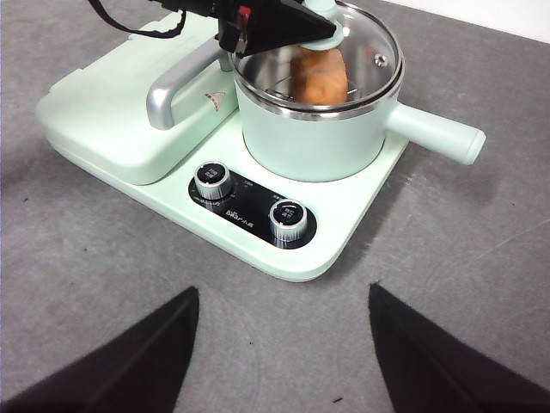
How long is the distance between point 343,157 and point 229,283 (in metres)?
0.163

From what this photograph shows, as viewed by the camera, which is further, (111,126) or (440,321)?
(111,126)

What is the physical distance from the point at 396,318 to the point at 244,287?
289 mm

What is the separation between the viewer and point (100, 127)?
1.255 ft

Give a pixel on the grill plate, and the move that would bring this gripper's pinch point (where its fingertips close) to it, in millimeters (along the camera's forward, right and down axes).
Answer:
(112, 112), offset (272, -173, -124)

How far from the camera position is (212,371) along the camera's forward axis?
329mm

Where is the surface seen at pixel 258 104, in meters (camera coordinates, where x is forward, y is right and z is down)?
(0.331, -0.020, -0.086)

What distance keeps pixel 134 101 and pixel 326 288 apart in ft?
0.893

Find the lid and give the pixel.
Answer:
(374, 52)

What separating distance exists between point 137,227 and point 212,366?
0.172m

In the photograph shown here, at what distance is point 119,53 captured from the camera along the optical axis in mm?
462

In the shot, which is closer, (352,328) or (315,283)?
(352,328)

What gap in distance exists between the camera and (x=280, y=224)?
33.1cm

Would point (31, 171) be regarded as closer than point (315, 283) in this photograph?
No

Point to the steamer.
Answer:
(314, 130)

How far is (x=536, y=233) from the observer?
0.404 m

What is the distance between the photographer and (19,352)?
341mm

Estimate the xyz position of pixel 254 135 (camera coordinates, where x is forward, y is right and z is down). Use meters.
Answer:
(0.372, -0.026, -0.067)

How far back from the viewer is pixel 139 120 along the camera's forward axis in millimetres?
386

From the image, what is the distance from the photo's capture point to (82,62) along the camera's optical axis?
600 millimetres

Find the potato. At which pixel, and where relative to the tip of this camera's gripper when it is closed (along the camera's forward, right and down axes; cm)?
(319, 78), offset (22.6, 3.3, -14.3)
